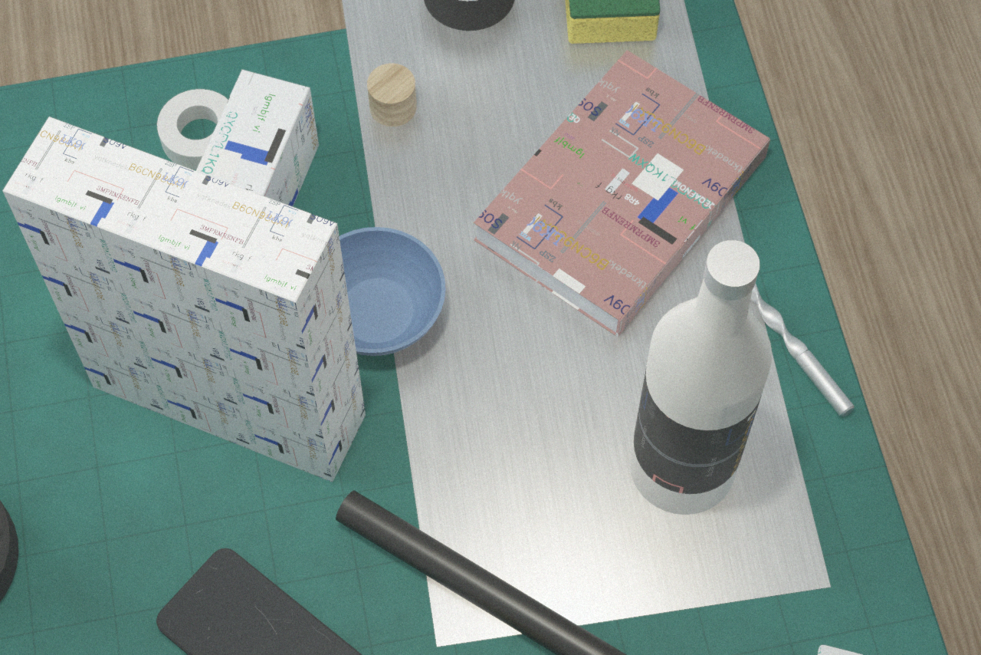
* **lens-to-bowl @ (390, 288) distance:** 1.36 m
* **the bottle @ (702, 388) camera depth:** 1.11 m
* **proximity winner the cylinder @ (392, 94) vs the surface at (749, 421):** the surface at (749, 421)
* **the bottle @ (702, 388) → the cylinder @ (392, 94) length:** 0.42 m
* **viewer distance to the surface at (38, 185):** 1.08 m
* **the surface at (721, 129) depth estimate:** 1.40 m
* **the surface at (186, 322) camera range:** 1.15 m
